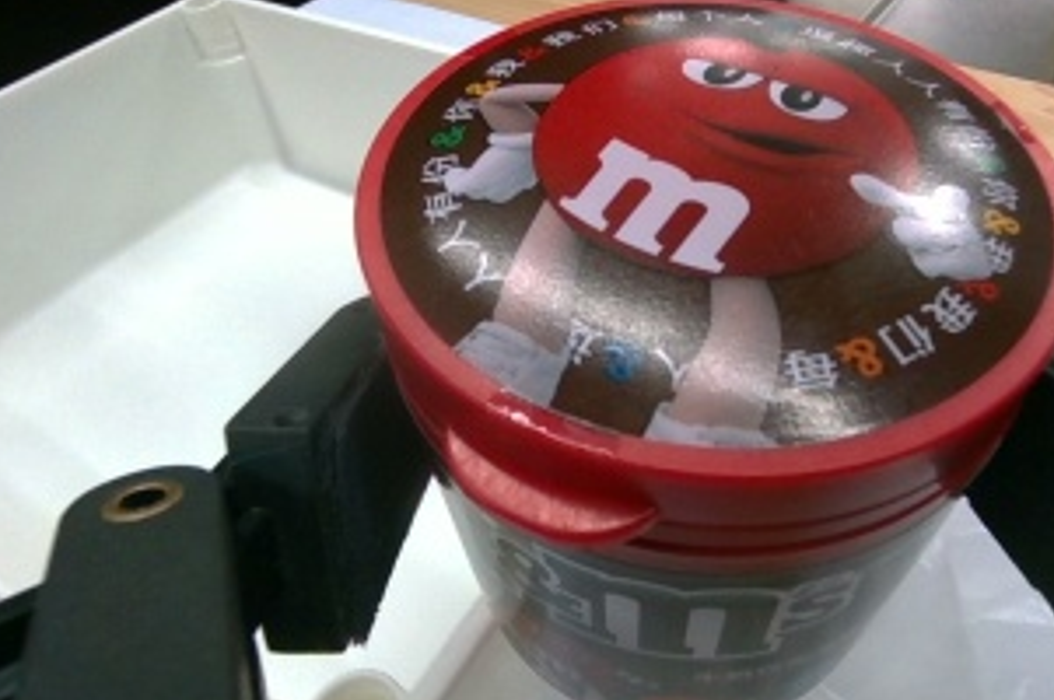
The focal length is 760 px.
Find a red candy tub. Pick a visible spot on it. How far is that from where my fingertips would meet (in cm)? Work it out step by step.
Where the fingertips would meet: at (703, 355), depth: about 11.2 cm
Red candy tub: at (719, 243), depth: about 6.8 cm
Ahead = object depth - fingertip depth = 6.8 - 11.2 = -4.4 cm
Right of the fingertips: about -0.2 cm
Down from the fingertips: about -1.3 cm
Total distance = sqrt(ahead^2 + right^2 + down^2) = sqrt((-4.4)^2 + (-0.2)^2 + (-1.3)^2) = 4.6 cm
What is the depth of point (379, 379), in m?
0.078
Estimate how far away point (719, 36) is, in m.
0.090
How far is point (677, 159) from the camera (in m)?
0.075
